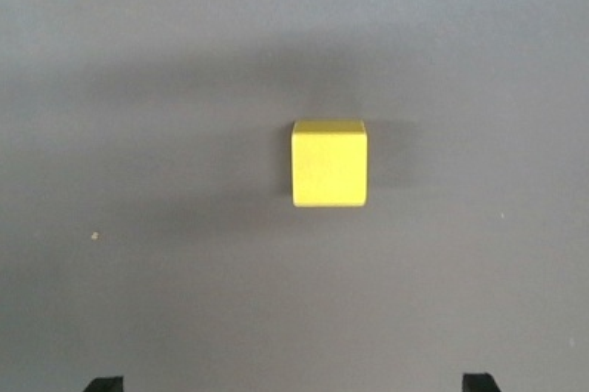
Estimate the distance from the camera to the block at (329, 164). Round it. Answer: Roughly 38 cm.
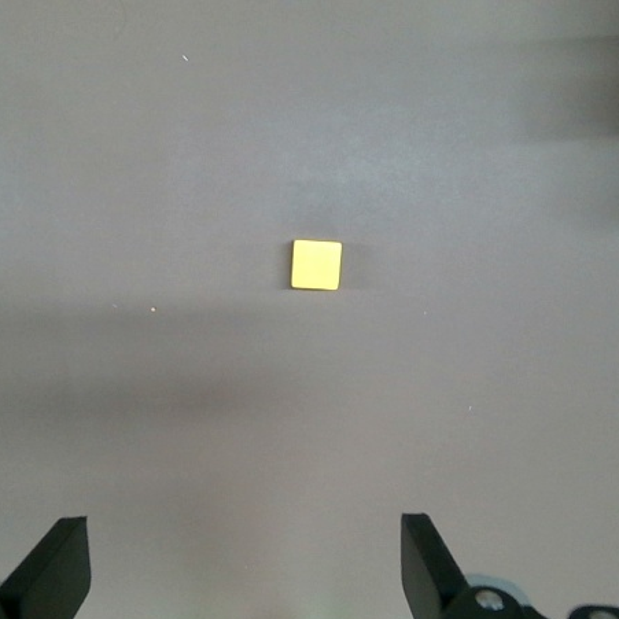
Estimate the distance from the camera to the block at (316, 265). Round it. Answer: Roughly 56 cm.
